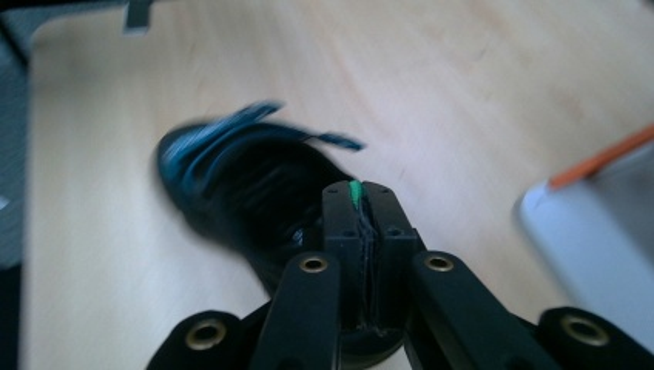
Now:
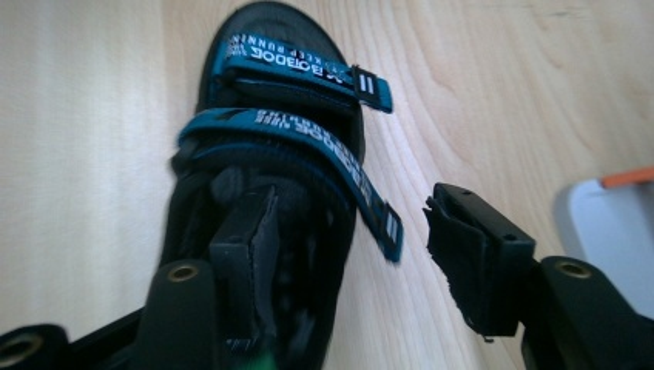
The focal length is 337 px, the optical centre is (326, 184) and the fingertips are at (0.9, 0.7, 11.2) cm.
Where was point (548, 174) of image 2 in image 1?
[502, 187]
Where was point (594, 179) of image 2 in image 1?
[544, 182]
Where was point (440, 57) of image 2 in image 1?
[381, 117]
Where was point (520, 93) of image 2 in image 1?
[458, 127]
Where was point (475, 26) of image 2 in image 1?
[406, 86]
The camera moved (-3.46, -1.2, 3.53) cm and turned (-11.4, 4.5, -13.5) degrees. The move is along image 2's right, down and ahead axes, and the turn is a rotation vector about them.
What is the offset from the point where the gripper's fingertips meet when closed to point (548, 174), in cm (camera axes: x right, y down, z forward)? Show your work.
Same point in image 1: (502, 187)
Lens distortion: small
With the camera's turn undone = (502, 187) rotated by (11.4, -4.5, 13.5) degrees = (473, 158)
Shift in x = 473 - 548 = -75 px
Pixels from centre = 473 - 326 = 147 px
Depth = (focal length · move right - pixels from centre · move ahead) / shift = (337 · (-3.46) - 147 · 3.53) / (-75) = (-1166.02 - 518.91) / (-75) = -1684.93 / (-75) = 22.5 cm
Right of the camera ≈ 15.0 cm
Down from the camera ≈ -0.7 cm
Offset = (right, down, depth) - fingertips = (15.0, -0.7, 22.5) - (0.9, 0.7, 11.2) = (14.1, -1.4, 11.3) cm
Between the fingers? no
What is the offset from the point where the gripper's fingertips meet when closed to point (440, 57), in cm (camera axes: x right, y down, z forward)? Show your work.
Same point in image 1: (381, 117)
Lens distortion: small
With the camera's turn undone = (381, 117) rotated by (11.4, -4.5, 13.5) degrees = (379, 58)
Shift in x = 379 - 440 = -61 px
Pixels from centre = 379 - 326 = 53 px
Depth = (focal length · move right - pixels from centre · move ahead) / shift = (337 · (-3.46) - 53 · 3.53) / (-61) = (-1166.02 - 187.09) / (-61) = -1353.11 / (-61) = 22.2 cm
Right of the camera = (x - centre x) · depth / focal length = (440 - 326) · 22.2 / 337 = 7.5 cm
Down from the camera = (y - centre y) · depth / focal length = (57 - 184) · 22.2 / 337 = -8.4 cm
Offset = (right, down, depth) - fingertips = (7.5, -8.4, 22.2) - (0.9, 0.7, 11.2) = (6.6, -9.1, 11.0) cm
Between the fingers? no
